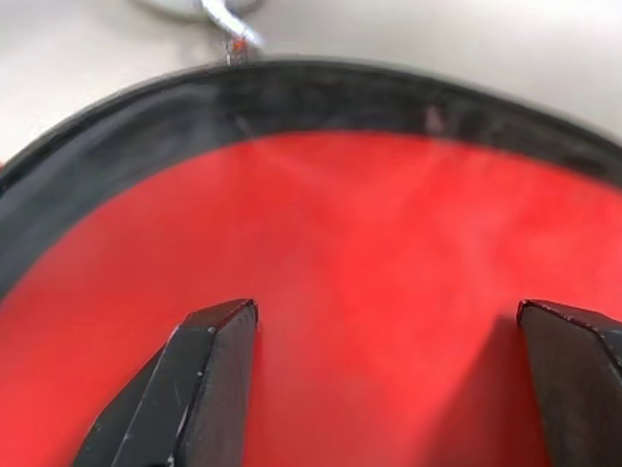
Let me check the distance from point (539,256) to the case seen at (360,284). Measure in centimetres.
4.0 cm.
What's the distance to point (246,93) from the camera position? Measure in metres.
0.137 m.
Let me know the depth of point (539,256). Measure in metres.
0.119 m.
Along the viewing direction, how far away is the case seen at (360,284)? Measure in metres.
0.114 m.
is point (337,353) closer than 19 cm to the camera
Yes.
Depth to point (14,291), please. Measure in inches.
4.3 in.
